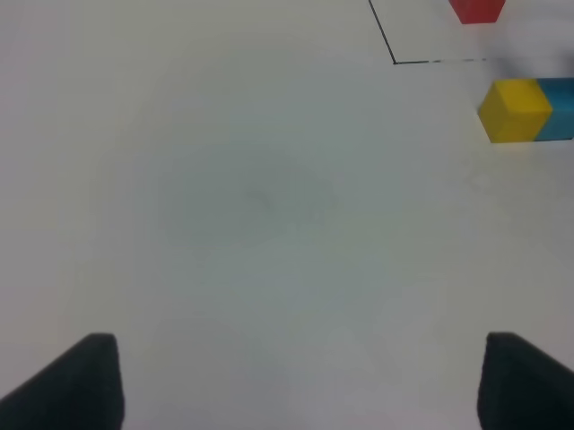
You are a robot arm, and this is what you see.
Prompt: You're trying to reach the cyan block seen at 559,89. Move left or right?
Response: right

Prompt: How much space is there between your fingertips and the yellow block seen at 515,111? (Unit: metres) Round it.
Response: 0.37 m

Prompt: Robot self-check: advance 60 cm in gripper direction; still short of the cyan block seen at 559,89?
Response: no

